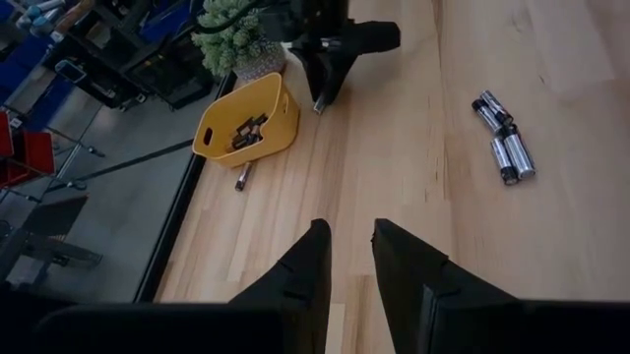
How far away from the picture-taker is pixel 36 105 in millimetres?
3672

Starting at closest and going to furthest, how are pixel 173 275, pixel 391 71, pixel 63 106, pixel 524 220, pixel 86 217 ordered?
pixel 524 220, pixel 391 71, pixel 173 275, pixel 86 217, pixel 63 106

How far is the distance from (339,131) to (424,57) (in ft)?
0.443

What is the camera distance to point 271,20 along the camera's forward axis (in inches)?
13.71

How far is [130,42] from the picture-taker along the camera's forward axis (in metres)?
3.057

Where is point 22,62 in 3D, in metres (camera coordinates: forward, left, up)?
(3.778, 3.525, 1.404)

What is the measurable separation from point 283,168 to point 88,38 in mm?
3828

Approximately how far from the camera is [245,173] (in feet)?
1.478

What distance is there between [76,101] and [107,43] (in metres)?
1.224

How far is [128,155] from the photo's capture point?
10.138ft

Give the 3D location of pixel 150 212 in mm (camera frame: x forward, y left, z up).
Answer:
(2293, 1207, -240)

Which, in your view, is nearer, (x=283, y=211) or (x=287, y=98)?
(x=283, y=211)

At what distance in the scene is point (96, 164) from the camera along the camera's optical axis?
137.03 inches

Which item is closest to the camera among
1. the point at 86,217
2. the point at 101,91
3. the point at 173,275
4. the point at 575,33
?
the point at 575,33

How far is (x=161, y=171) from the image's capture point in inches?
99.95

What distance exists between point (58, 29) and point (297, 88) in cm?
375.4

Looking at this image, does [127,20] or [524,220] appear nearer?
[524,220]

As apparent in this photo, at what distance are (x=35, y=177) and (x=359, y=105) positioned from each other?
12.636ft

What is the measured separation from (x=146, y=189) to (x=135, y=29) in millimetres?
1611

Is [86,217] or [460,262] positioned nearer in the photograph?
[460,262]

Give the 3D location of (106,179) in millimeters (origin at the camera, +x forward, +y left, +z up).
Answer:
(3096, 2058, 3)

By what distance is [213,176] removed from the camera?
1.651 ft

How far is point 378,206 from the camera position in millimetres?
313
